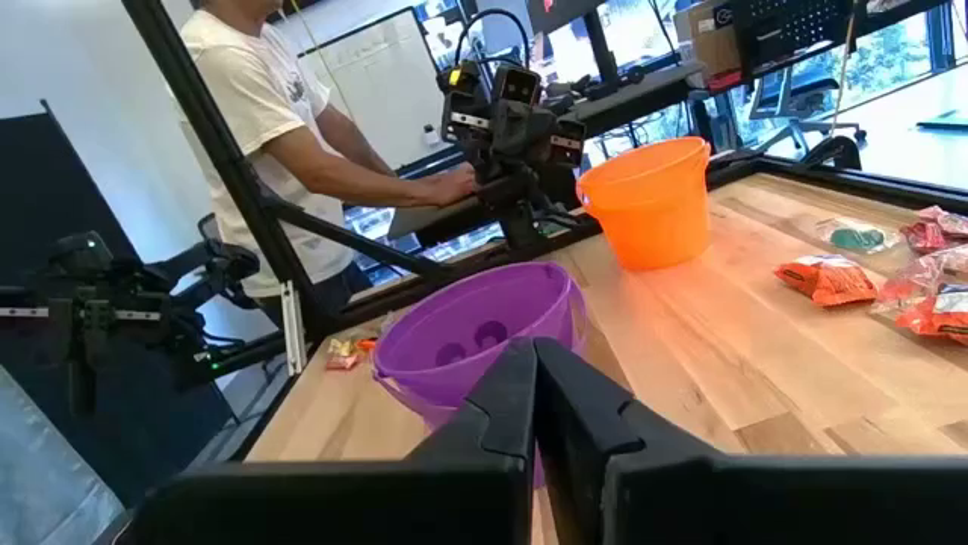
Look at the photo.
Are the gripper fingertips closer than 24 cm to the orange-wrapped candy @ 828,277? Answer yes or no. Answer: No
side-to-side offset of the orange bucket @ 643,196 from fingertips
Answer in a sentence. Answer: Measured sideways from the fingers, the position of the orange bucket is 14.3 cm to the right.
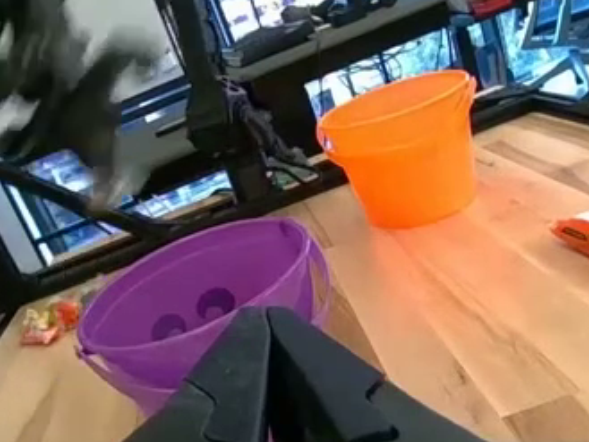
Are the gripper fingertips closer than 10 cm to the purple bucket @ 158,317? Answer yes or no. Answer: No
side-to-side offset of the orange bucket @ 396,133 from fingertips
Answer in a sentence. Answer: Measured sideways from the fingers, the position of the orange bucket @ 396,133 is 14.3 cm to the right.
